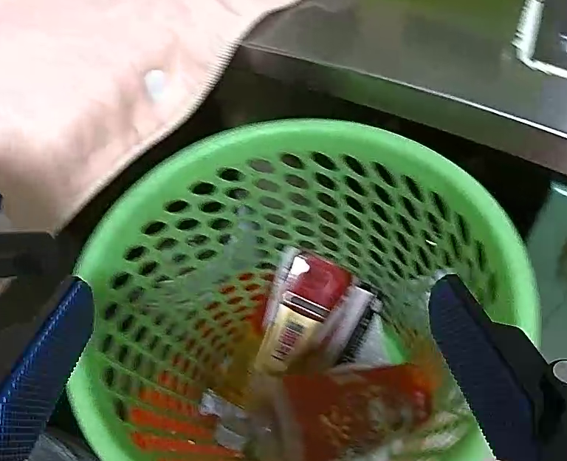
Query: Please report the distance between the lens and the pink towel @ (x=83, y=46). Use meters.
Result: 0.366
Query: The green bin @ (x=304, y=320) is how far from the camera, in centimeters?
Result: 35.2
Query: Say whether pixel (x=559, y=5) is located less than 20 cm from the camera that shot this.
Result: nope
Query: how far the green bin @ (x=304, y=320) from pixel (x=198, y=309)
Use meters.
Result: 0.090
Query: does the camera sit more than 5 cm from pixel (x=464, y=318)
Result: yep
